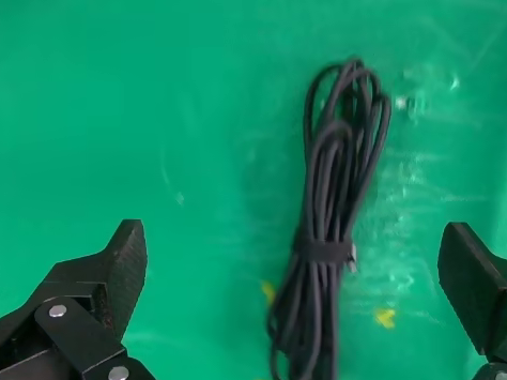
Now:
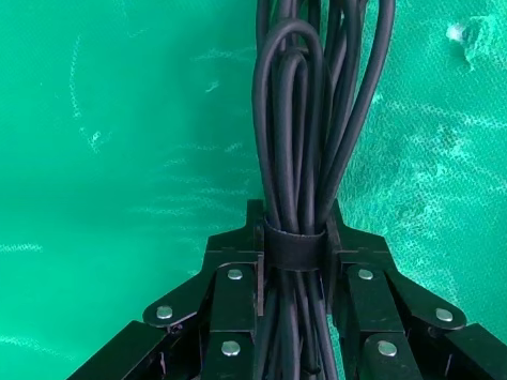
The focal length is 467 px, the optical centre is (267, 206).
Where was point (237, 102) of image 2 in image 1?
[268, 164]
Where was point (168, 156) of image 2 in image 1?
[229, 203]
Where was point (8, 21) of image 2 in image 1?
[124, 132]
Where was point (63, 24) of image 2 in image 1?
[157, 129]
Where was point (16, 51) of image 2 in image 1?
[130, 149]
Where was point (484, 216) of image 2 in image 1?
[439, 218]
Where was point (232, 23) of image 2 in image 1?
[259, 116]
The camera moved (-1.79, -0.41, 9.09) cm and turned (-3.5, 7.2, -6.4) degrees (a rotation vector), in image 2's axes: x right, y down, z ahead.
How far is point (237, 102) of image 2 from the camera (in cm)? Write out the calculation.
Match in image 1: (268, 164)
Lens distortion: small
With the camera's turn undone = (268, 164) rotated by (3.5, -7.2, 6.4) degrees = (215, 132)
Disparity in y = 132 - 102 = 30 px
Pixels from centre = 132 - 206 = -74 px
Depth = (focal length * move down - pixels from centre * move ahead) / disparity = (467 * (-0.41) - (-74) * 9.09) / 30 = (-191.47 - (-672.66)) / 30 = 481.19 / 30 = 16.0 cm
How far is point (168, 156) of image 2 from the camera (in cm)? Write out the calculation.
Match in image 1: (229, 203)
Lens distortion: small
With the camera's turn undone = (229, 203) rotated by (3.5, -7.2, 6.4) degrees = (171, 166)
Disparity in y = 166 - 156 = 10 px
Pixels from centre = 166 - 206 = -40 px
Depth = (focal length * move down - pixels from centre * move ahead) / disparity = (467 * (-0.41) - (-40) * 9.09) / 10 = (-191.47 - (-363.6)) / 10 = 172.13 / 10 = 17.2 cm
